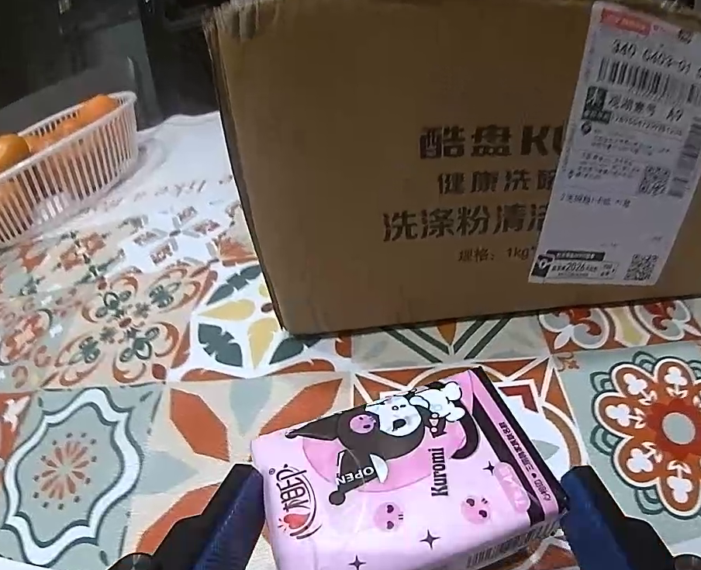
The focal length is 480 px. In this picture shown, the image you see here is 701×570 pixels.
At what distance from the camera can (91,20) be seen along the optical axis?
2404 millimetres

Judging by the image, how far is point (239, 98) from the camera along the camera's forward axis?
151mm

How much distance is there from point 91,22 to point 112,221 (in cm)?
303.1

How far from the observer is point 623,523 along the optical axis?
0.075 metres

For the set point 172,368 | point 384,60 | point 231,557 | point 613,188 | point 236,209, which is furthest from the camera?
point 236,209

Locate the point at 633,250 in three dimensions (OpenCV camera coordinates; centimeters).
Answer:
(12.8, -1.9, 19.1)

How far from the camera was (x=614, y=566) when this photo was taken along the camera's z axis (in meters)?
0.068

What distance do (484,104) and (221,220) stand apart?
9.02 inches

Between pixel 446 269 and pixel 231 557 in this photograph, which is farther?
pixel 446 269

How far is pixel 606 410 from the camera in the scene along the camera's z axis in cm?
16.8

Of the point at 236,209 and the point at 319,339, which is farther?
the point at 236,209

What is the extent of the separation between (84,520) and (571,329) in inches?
9.24

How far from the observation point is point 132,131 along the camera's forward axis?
476mm

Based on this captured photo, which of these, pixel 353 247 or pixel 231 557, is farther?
pixel 353 247

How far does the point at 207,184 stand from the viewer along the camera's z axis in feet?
1.300

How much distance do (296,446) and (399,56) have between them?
123 mm

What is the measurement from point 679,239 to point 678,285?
32 mm

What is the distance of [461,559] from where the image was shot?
94 mm

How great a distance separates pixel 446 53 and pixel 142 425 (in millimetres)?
192

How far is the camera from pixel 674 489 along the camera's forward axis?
0.134m

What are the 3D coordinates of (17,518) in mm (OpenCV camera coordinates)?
(-157, 97, 159)

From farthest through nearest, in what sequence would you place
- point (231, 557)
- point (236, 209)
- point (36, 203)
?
point (36, 203), point (236, 209), point (231, 557)

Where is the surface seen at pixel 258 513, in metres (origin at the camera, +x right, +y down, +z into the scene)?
(-0.024, 0.056, 0.108)
